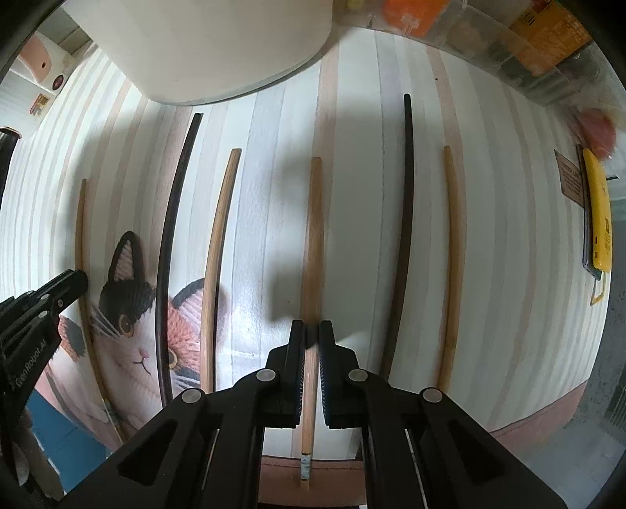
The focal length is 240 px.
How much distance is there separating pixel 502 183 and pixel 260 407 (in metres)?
0.194

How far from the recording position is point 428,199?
0.410ft

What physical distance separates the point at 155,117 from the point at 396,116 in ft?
0.533

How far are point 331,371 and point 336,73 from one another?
0.169m

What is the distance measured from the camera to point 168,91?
9.8 cm

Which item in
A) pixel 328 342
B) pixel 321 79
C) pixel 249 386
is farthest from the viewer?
pixel 321 79

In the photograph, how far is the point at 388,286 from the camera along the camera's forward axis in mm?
127

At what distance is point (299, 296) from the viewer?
0.414 feet

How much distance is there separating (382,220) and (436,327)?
0.072 meters

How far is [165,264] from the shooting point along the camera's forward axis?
123 mm

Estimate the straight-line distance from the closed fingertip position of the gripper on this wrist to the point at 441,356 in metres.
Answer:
0.084

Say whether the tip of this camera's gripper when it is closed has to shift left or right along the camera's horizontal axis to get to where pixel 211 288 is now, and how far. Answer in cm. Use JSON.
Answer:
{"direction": "left", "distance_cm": 5.6}

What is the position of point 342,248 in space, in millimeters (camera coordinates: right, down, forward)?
(15, -10, 126)

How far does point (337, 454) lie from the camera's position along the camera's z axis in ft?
0.431

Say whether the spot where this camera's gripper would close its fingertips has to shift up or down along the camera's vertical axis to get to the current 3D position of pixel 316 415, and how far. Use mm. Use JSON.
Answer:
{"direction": "down", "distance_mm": 58}

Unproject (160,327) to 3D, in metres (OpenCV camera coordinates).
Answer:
(-0.094, 0.037, 0.124)

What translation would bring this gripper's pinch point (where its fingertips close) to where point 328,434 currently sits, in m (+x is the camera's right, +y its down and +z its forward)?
(0.009, 0.074, 0.001)

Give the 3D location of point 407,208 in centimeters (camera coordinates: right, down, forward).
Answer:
(5.3, -3.3, 12.7)

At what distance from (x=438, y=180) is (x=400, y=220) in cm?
3.8

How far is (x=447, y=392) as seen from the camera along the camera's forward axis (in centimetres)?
13.0

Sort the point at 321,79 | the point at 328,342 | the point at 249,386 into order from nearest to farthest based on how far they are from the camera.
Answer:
the point at 249,386, the point at 328,342, the point at 321,79

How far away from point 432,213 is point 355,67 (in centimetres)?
11.2

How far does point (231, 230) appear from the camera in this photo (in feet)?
0.405

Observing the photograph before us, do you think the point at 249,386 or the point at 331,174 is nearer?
the point at 249,386

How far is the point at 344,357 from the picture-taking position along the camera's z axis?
0.090 metres

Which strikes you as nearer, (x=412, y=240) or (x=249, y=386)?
(x=249, y=386)

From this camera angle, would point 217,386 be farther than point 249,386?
Yes
